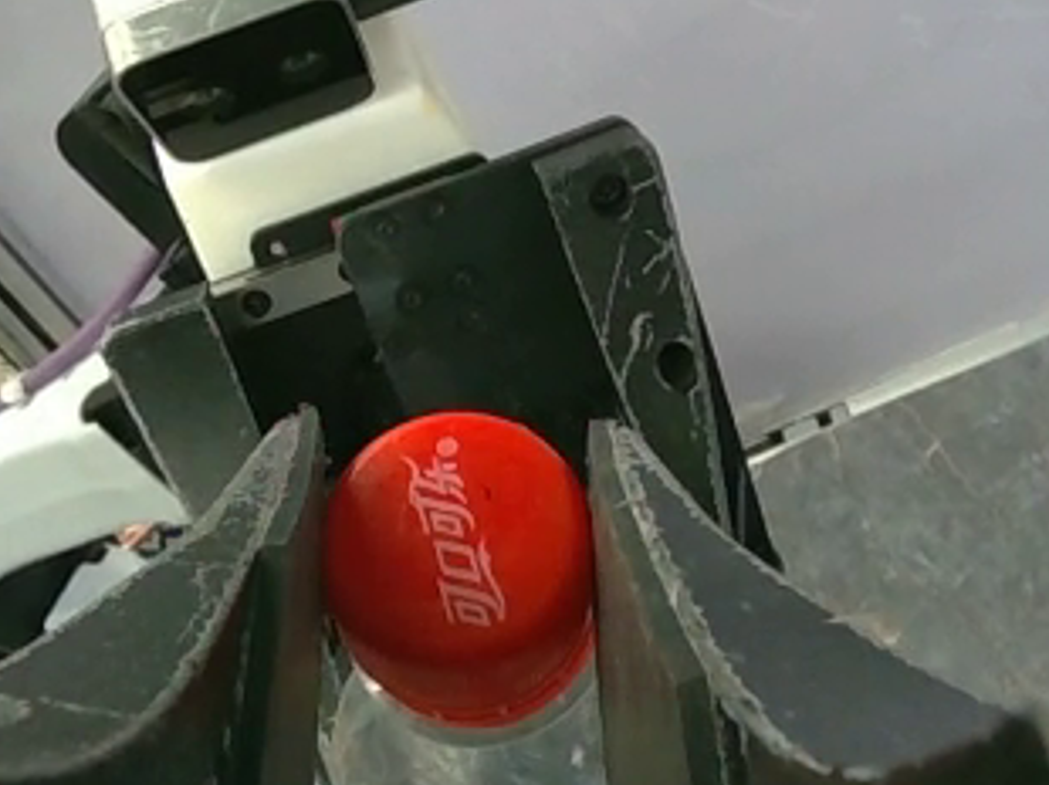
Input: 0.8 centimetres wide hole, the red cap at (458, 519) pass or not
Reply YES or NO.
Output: NO.
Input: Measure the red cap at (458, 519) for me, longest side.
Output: That's around 3.0 centimetres.
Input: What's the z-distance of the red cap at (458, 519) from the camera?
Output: 12.9 centimetres.
